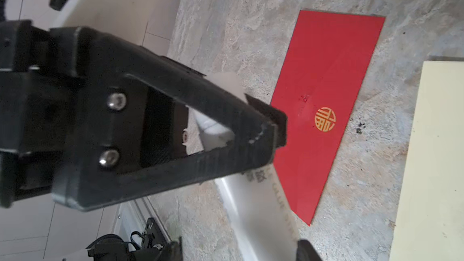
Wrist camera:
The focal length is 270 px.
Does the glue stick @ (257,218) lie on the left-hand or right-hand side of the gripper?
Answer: right
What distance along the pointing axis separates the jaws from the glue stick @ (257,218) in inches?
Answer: 0.4 in
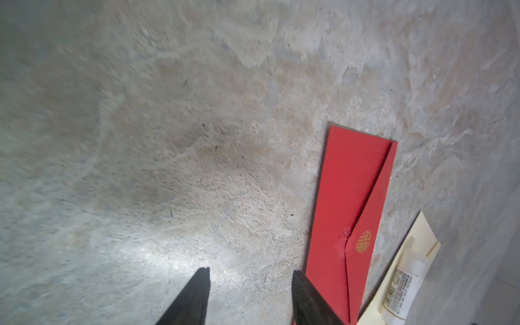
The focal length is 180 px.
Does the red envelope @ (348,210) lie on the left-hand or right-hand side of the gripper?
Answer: right
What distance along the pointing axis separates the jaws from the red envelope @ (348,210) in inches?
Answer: 3.7 in
